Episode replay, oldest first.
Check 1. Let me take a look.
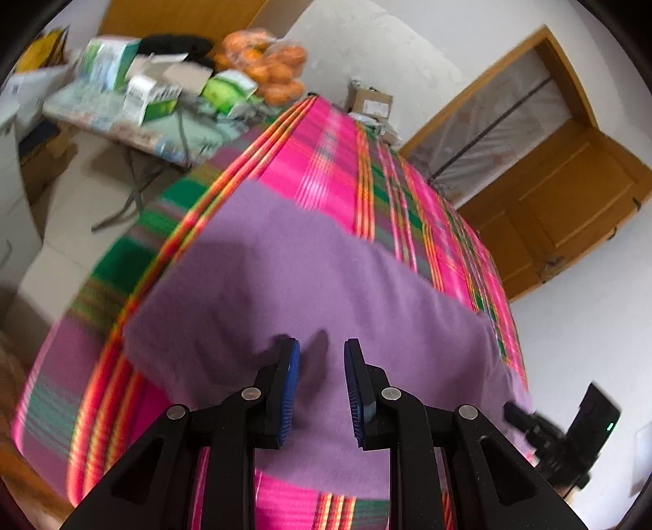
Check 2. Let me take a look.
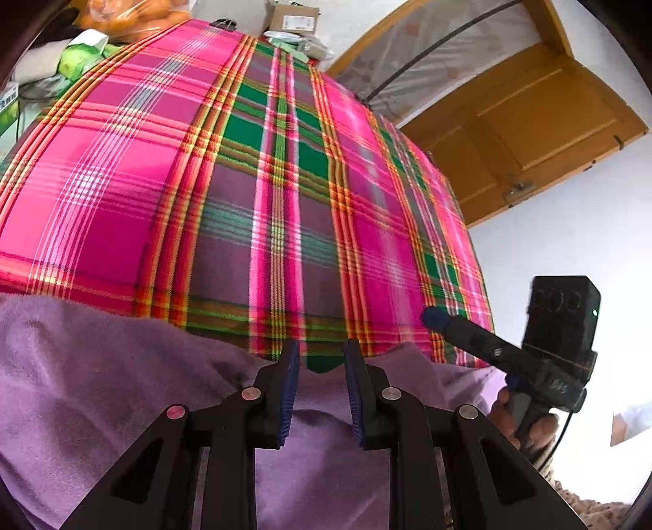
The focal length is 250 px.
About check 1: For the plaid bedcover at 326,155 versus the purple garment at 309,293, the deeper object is the plaid bedcover.
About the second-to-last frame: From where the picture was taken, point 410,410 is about 69mm away.
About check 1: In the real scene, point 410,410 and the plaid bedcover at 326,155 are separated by 337mm, point to point.
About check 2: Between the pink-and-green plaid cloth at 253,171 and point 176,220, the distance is 79mm.
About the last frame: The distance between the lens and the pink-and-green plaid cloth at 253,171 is 182mm.
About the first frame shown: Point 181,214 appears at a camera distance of 154mm.
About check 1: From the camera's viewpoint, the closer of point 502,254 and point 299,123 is point 299,123.
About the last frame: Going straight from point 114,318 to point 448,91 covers 2086mm.
